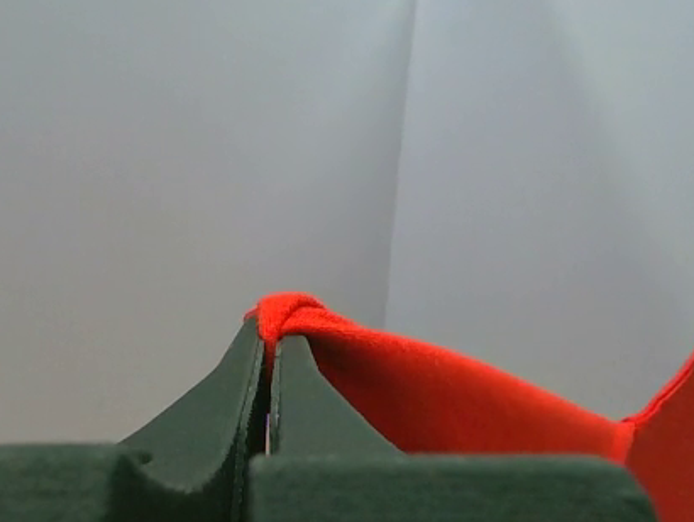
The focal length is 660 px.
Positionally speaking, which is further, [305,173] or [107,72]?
[305,173]

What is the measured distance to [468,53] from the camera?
1.02m

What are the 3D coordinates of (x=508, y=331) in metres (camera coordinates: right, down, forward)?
(0.248, 0.108, 1.047)

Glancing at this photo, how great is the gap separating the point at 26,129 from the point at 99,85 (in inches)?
3.70

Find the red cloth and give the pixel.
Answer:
(466, 405)

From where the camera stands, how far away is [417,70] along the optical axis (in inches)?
42.68

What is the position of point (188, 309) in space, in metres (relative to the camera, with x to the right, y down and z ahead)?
(-0.215, 0.065, 0.889)

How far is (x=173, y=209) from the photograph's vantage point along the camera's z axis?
0.83m

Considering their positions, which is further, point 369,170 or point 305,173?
point 369,170

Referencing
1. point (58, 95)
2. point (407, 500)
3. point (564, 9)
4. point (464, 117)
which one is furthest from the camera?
point (464, 117)

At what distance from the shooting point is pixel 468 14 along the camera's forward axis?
100.8cm

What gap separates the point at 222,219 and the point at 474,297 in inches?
17.04

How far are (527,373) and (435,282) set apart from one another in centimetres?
20.6

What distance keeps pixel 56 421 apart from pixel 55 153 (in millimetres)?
328

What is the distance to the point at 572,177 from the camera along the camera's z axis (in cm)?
94.4

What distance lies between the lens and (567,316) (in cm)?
97.9

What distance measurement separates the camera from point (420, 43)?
1.07m

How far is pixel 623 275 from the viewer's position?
3.015 feet
